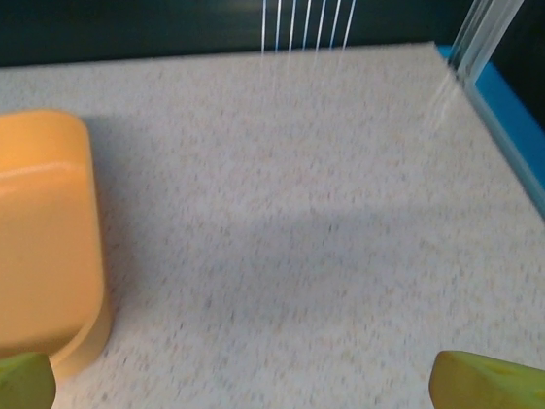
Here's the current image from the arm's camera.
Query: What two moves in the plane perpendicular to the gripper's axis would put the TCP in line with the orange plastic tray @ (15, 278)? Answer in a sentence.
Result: The gripper should go 19 cm to the left and 10 cm down.
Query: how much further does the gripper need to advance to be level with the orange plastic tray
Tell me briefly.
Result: 20 cm more.
